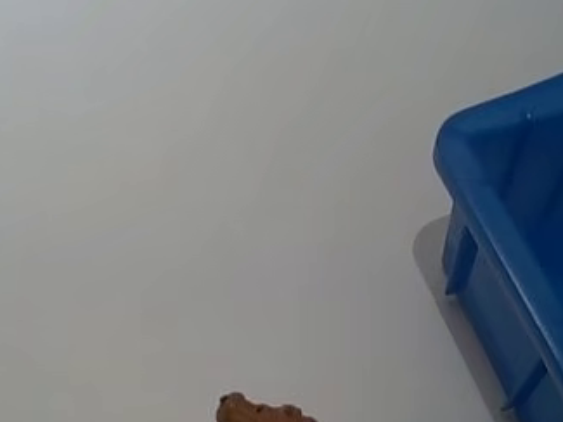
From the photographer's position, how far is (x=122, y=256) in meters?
0.26

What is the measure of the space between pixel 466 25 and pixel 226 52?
11.3cm

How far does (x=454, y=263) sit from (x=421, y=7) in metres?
0.16

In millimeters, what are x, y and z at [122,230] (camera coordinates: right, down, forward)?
(-62, 8, 267)

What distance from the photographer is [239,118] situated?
0.976 feet

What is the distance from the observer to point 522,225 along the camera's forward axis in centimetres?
24.0

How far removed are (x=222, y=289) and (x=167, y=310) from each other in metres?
0.02

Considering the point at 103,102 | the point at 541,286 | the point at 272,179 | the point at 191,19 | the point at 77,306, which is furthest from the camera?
the point at 191,19

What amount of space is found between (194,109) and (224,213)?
0.06 meters

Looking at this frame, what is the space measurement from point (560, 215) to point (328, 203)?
0.282 feet

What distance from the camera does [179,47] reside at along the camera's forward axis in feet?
1.06

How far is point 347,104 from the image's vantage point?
300 mm

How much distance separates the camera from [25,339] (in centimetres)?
24.2

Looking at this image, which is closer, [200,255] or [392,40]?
[200,255]

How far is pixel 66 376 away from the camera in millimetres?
234

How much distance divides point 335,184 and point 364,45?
0.264ft

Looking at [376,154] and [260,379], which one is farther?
[376,154]

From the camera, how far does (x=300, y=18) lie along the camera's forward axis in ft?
1.09

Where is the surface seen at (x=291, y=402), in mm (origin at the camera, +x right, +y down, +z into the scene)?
(4, 64, 224)

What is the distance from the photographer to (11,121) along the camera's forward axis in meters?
0.30

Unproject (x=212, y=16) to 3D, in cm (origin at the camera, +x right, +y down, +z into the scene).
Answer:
(-3.3, -9.3, 33.4)

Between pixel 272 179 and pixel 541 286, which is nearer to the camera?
pixel 541 286

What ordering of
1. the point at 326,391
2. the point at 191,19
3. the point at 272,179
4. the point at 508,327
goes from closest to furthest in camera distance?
the point at 508,327 → the point at 326,391 → the point at 272,179 → the point at 191,19
